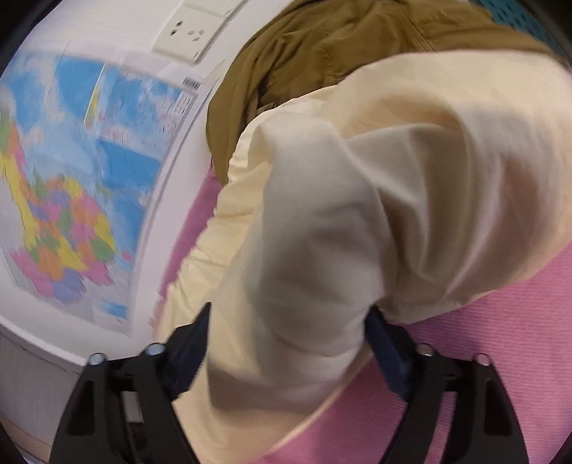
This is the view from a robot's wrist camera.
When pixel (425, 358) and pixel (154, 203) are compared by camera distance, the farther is pixel (154, 203).
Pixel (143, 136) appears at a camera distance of 295 millimeters.
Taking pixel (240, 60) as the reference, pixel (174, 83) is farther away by 51 millimeters.
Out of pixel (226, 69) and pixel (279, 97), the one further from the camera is pixel (226, 69).
